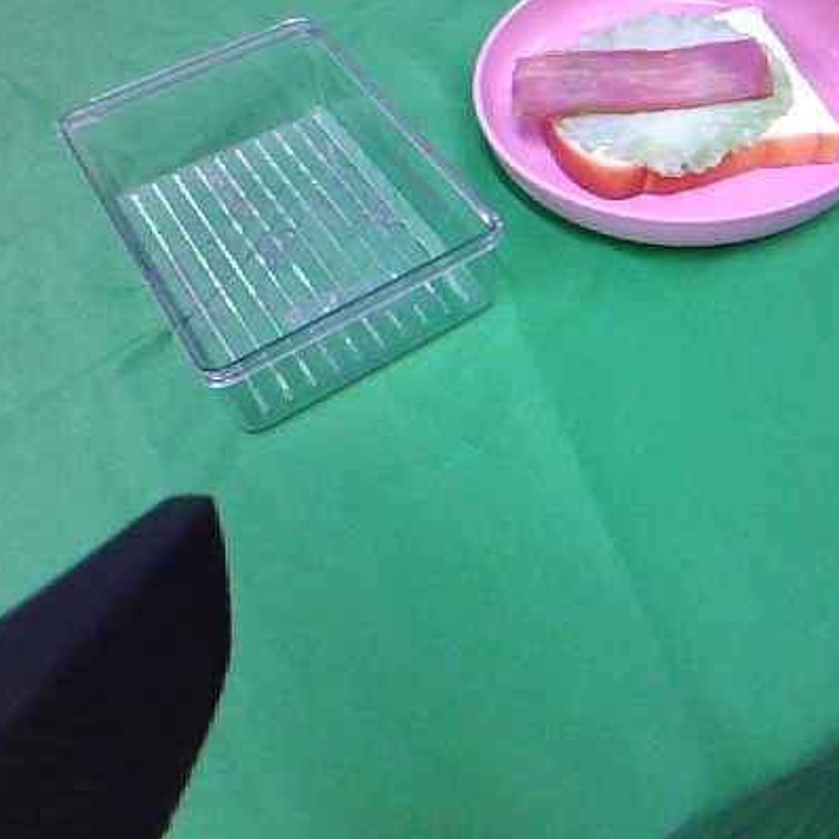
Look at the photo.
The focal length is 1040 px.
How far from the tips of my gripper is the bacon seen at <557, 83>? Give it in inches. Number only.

16.1

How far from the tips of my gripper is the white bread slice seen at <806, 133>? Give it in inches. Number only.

16.1

